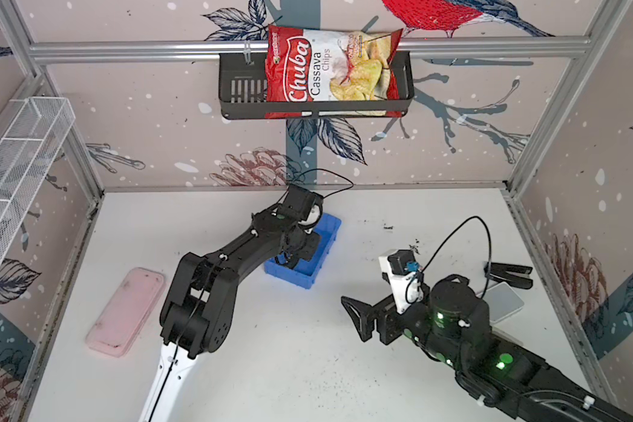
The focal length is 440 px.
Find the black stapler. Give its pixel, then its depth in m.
(512, 275), 1.021 m
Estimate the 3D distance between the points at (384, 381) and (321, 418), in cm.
14.7
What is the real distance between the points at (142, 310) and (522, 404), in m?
0.74
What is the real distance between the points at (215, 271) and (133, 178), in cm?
70.0
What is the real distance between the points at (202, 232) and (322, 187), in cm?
36.9
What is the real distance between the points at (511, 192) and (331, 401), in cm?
81.2
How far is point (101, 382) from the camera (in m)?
0.90
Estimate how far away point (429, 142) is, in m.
1.17
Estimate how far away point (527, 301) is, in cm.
100.6
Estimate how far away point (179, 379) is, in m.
0.64
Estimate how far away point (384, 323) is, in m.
0.66
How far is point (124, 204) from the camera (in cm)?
123.2
